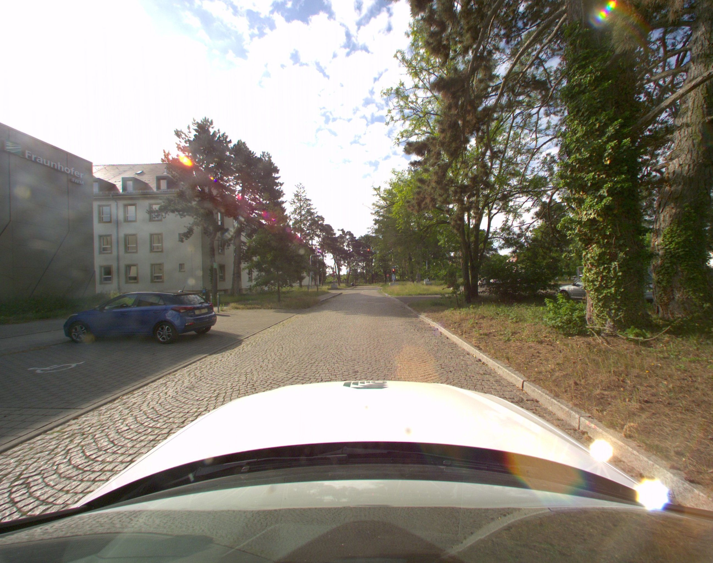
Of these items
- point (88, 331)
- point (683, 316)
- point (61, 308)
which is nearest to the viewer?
point (683, 316)

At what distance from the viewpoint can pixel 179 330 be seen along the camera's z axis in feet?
24.8

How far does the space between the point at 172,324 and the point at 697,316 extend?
40.2 feet

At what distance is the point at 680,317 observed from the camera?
17.9ft

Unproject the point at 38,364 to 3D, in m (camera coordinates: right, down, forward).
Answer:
(-6.85, 1.78, 5.67)

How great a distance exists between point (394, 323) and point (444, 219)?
7780 mm

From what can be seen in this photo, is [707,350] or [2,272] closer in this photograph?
[707,350]

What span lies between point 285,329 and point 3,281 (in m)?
16.5

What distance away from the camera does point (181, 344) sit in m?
7.60

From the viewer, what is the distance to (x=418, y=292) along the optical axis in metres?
27.3

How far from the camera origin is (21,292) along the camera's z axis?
14496 millimetres

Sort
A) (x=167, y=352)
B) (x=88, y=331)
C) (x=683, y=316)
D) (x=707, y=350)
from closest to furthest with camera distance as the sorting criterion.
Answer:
1. (x=707, y=350)
2. (x=683, y=316)
3. (x=167, y=352)
4. (x=88, y=331)

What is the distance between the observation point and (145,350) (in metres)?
6.91

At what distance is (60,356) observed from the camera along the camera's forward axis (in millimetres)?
6326

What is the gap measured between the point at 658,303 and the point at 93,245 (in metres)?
28.1

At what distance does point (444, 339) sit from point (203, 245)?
3186 centimetres

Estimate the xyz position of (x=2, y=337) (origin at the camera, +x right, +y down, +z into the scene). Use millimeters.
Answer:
(-11293, 1793, 8394)

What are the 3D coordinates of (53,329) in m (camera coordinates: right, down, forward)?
(-11.31, 1.80, 9.80)

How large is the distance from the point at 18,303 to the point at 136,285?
63.5 feet

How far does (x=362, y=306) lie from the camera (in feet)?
52.7

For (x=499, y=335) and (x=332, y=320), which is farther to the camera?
(x=332, y=320)

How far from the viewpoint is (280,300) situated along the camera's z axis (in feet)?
66.2

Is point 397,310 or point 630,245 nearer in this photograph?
point 630,245
